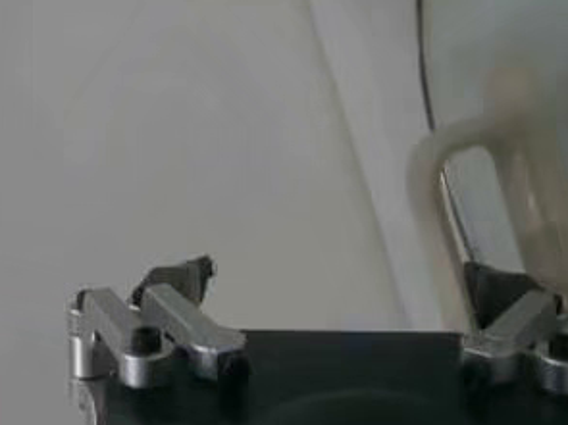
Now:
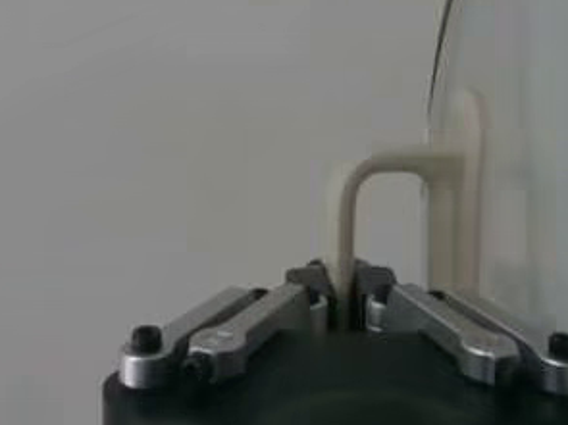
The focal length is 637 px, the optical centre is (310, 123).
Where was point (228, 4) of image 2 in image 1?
out of view
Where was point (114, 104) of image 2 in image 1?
out of view
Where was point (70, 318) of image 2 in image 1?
out of view
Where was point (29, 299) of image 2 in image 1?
out of view
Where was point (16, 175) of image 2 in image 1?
out of view
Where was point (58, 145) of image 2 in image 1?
out of view
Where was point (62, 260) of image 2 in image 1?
out of view
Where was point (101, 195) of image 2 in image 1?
out of view
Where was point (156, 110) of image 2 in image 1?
out of view
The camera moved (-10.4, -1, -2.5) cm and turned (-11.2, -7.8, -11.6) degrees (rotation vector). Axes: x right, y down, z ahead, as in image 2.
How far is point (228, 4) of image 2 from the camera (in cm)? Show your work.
Same point in image 1: out of view, so can't triangulate
Depth by eye ~ 56.5 cm
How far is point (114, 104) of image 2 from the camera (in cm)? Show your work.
Same point in image 1: out of view, so can't triangulate
Depth by eye ~ 58.1 cm
